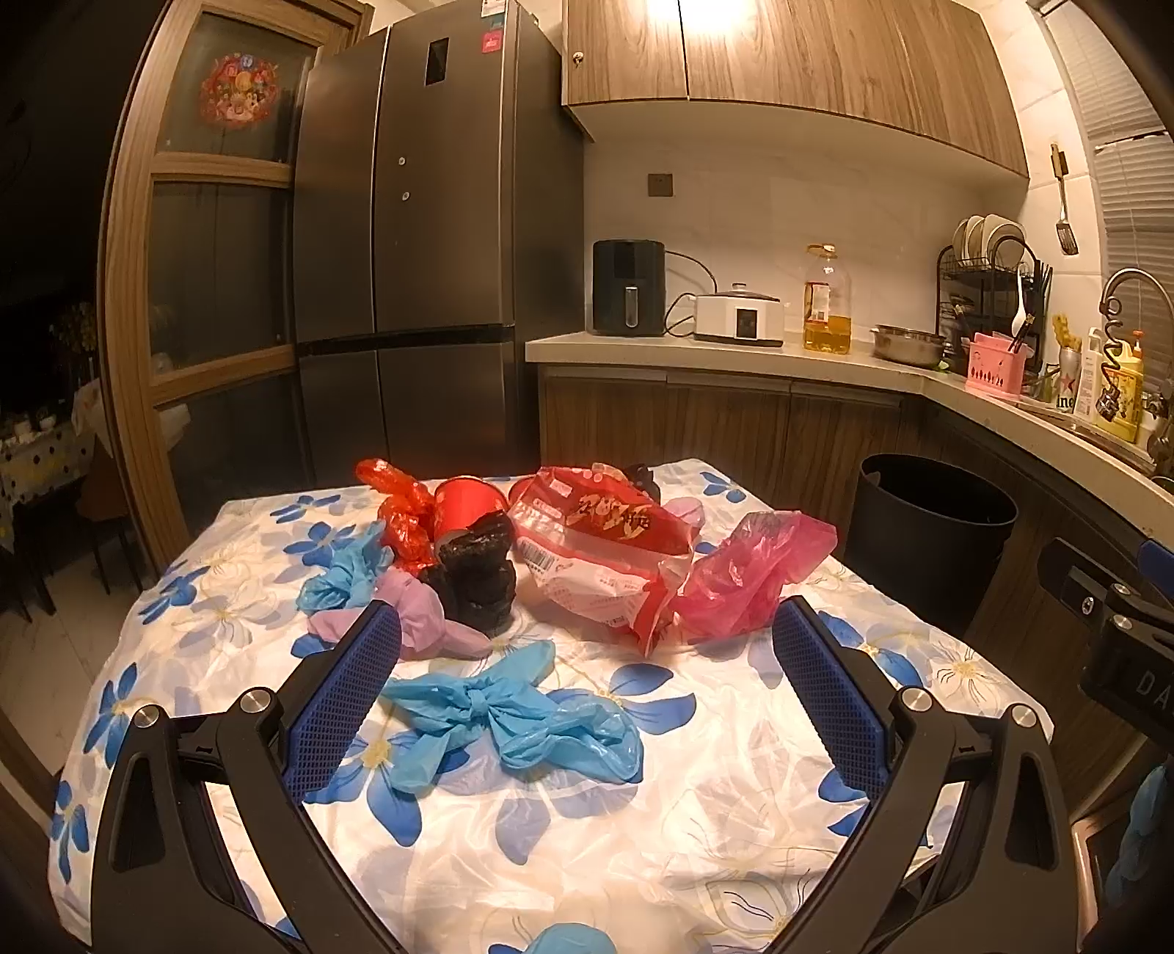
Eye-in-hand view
the red-and-white snack bag aperture needed: 10.7cm
the red cup at (462, 498) depth (from camera): 41.3cm
the red-and-white snack bag vs the blue-flowered cloth at (695, 856) closest: the blue-flowered cloth
